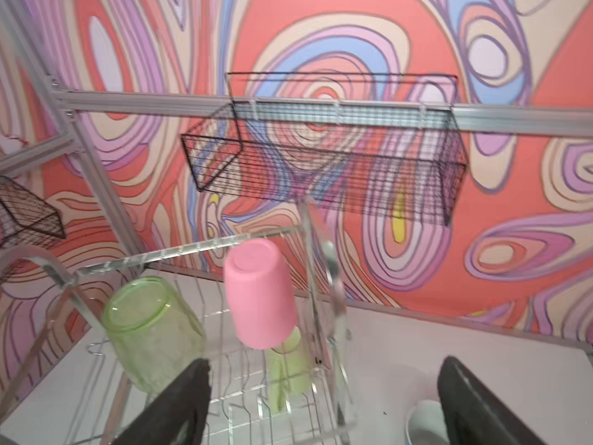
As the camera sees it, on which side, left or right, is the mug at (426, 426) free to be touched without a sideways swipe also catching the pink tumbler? right
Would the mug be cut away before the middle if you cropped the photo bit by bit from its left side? no
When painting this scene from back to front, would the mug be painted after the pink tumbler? no
